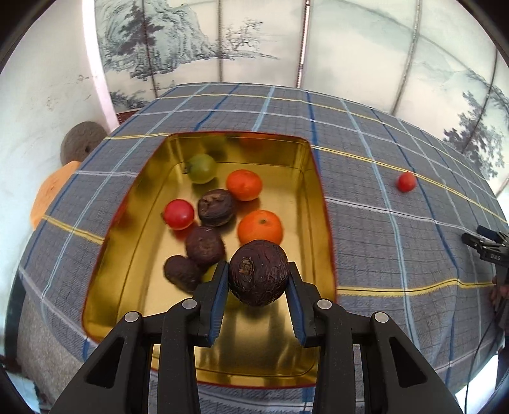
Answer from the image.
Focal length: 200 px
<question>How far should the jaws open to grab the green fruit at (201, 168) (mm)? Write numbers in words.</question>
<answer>thirty-five millimetres</answer>
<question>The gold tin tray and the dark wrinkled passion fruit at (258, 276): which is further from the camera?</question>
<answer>the gold tin tray</answer>
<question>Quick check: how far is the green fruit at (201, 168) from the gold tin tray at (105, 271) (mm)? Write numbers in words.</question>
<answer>one hundred forty-four millimetres</answer>
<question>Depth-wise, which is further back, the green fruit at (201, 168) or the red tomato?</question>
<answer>the green fruit</answer>
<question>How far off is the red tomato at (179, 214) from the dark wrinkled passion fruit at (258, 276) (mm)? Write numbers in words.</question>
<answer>one hundred eight millimetres</answer>
